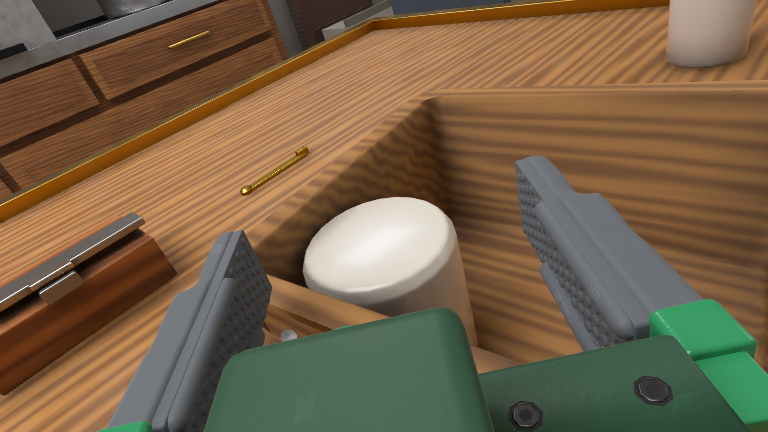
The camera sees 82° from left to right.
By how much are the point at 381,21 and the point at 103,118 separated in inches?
72.71

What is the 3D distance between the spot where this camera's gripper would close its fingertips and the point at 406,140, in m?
0.163

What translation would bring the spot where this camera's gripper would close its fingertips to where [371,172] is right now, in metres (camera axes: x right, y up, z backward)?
(-0.008, 0.032, -0.126)

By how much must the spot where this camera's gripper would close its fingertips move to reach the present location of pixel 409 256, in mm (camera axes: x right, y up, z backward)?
(12, -15, -49)

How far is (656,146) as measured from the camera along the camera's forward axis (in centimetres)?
25.7

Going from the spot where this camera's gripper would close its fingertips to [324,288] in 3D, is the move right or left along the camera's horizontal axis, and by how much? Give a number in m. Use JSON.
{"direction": "left", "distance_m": 0.028}

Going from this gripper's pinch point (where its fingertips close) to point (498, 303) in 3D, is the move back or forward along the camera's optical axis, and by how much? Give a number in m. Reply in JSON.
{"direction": "forward", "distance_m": 0.138}

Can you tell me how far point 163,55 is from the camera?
7.937ft

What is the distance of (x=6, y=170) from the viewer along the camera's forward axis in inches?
81.62

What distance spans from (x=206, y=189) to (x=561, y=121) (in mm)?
476

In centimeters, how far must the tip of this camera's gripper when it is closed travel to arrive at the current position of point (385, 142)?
14.3

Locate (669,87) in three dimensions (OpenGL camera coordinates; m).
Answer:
(0.155, 0.070, -0.242)

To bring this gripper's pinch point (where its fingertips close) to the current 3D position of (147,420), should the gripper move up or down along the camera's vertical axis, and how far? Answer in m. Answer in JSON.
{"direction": "down", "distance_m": 0.038}

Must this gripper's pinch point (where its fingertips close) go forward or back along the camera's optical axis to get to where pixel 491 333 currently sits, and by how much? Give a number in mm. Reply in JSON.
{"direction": "forward", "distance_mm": 120}

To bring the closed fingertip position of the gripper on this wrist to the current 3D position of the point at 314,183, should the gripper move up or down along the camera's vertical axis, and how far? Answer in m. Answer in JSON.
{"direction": "up", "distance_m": 0.023}

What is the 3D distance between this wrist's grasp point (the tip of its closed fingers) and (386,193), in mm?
144

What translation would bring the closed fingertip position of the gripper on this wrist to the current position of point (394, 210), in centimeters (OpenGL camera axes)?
(0.5, 0.7, -8.5)

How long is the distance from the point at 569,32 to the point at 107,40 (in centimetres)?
236.5

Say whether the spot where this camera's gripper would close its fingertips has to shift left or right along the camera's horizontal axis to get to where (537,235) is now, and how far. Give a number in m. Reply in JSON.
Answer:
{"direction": "right", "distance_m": 0.047}

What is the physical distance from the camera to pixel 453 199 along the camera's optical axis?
370 millimetres
